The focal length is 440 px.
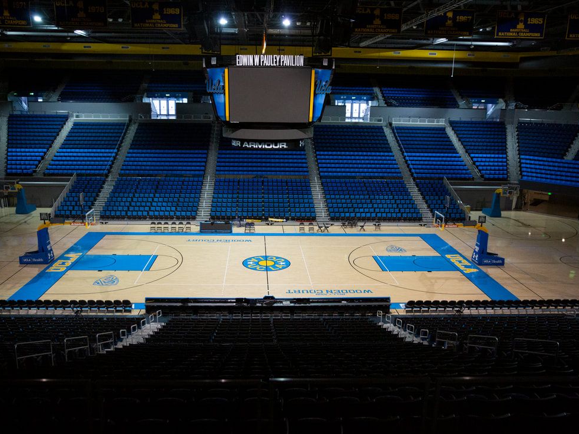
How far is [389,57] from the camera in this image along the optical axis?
138ft

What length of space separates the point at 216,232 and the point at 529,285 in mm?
16704

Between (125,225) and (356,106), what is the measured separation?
25487 millimetres

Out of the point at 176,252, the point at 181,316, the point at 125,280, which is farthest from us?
the point at 176,252

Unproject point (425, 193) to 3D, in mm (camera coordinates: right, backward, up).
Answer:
(9841, -32423, 1671)

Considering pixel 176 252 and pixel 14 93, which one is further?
pixel 14 93

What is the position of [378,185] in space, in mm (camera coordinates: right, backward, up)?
(6571, -33110, 2326)

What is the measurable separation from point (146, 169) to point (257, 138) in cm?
1881

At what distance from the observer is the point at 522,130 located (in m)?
38.6

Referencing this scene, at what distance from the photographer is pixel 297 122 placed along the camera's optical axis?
17.2 metres

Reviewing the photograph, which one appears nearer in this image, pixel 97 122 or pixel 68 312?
pixel 68 312

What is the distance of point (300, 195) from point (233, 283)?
1399cm

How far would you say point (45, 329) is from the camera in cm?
1203

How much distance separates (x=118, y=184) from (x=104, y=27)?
16070mm

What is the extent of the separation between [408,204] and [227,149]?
1486 centimetres

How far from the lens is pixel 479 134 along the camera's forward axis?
38.8 metres

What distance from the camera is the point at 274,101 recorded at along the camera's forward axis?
16.5m

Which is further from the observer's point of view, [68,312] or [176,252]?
[176,252]

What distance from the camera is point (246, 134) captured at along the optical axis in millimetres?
17194

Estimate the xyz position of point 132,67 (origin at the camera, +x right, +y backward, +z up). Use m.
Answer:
(-15.15, -42.45, 14.46)

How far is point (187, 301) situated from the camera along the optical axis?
1590cm

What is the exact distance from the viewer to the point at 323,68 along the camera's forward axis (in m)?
16.3

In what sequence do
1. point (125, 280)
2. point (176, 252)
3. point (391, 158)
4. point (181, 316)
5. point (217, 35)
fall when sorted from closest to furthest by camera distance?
point (181, 316) < point (125, 280) < point (176, 252) < point (217, 35) < point (391, 158)
